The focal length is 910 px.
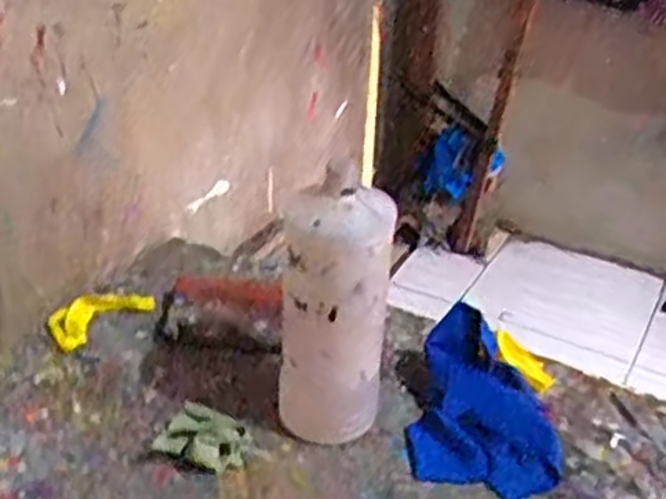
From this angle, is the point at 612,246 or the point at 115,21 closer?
the point at 115,21

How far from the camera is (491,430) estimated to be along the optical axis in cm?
74.8

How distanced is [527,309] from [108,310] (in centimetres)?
167.6

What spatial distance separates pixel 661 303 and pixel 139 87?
1.550 m

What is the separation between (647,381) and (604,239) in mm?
490

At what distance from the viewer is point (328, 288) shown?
668mm

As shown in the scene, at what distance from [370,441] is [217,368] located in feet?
0.516

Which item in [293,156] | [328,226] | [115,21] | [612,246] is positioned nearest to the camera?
[328,226]

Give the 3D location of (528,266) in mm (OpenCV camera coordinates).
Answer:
(513, 45, 2374)

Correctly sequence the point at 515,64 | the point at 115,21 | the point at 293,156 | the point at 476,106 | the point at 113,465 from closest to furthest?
the point at 113,465 < the point at 115,21 < the point at 293,156 < the point at 515,64 < the point at 476,106

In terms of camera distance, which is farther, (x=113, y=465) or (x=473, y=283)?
(x=473, y=283)

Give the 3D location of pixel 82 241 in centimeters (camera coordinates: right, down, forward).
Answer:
(-25.2, -0.8, 90.9)

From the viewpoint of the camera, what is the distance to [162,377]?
0.805 meters

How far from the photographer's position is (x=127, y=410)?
76.7 centimetres

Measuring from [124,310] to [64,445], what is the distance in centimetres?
17.8

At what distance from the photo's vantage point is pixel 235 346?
0.832 m

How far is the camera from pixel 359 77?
54.38 inches

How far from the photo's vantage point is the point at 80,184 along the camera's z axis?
89.1 centimetres

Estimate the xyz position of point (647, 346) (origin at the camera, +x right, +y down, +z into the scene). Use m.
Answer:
(0.703, 0.217, 2.026)

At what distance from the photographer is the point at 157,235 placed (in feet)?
3.361

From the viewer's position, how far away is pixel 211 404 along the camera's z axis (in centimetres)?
77.1

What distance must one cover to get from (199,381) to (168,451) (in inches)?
4.03

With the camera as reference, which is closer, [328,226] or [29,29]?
[328,226]
